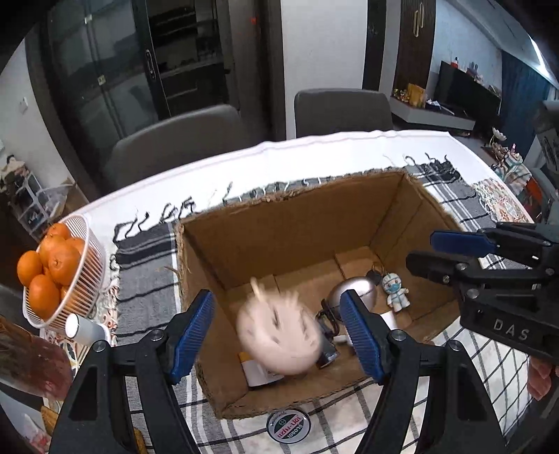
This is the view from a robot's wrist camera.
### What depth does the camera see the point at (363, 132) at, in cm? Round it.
Around 55 centimeters.

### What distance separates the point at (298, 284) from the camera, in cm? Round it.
Around 28 centimeters.

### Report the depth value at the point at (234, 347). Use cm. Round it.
Around 20 centimeters.

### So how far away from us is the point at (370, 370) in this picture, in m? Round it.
Around 0.07 meters.

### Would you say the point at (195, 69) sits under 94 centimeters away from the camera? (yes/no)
No.

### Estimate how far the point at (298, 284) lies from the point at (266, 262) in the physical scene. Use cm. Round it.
Around 6 centimeters.

